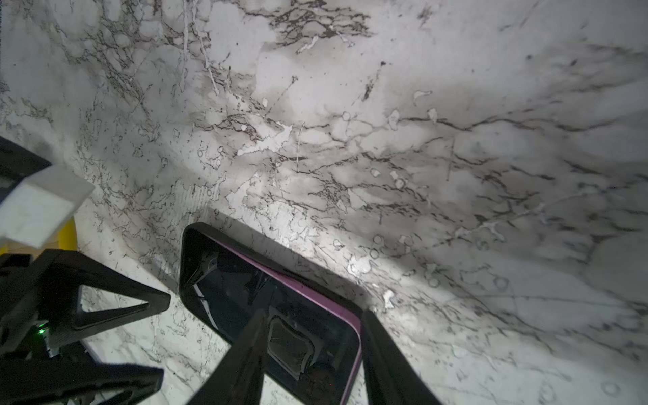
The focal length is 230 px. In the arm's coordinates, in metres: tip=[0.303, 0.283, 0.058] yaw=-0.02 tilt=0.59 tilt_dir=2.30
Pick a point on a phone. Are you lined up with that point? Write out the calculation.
Phone: pixel (233, 283)
Going straight down, the gripper lands at: (346, 278)
Error right in the picture: about -0.080 m
Error up in the picture: about -0.012 m
Picture right, in the arm's axes = (cos(yaw), sin(yaw)) = (cos(-0.02), sin(-0.02)) = (1.000, -0.020)
Picture up, in the arm's axes = (-sin(yaw), cos(yaw)) = (0.020, 1.000)
Move = error right * picture right + error up * picture up = -0.080 * (1.000, -0.020) + (-0.012) * (0.020, 1.000) = (-0.080, -0.010) m
Goal = tip + move = (0.303, 0.283) + (-0.080, -0.010) = (0.223, 0.273) m
Distance to move = sqrt((-0.080)^2 + (-0.010)^2) = 0.081 m
Lined up (within 0.02 m)? 0.081 >= 0.02, so no
